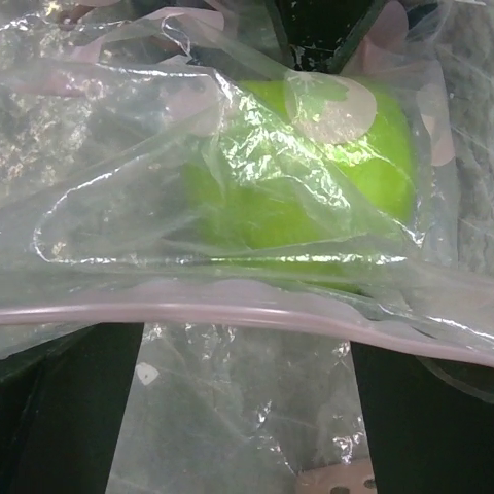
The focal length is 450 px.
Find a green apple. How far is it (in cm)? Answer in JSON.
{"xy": [292, 192], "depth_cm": 13.6}
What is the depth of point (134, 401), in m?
0.191
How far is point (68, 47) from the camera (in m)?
0.173
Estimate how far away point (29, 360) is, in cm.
8.7
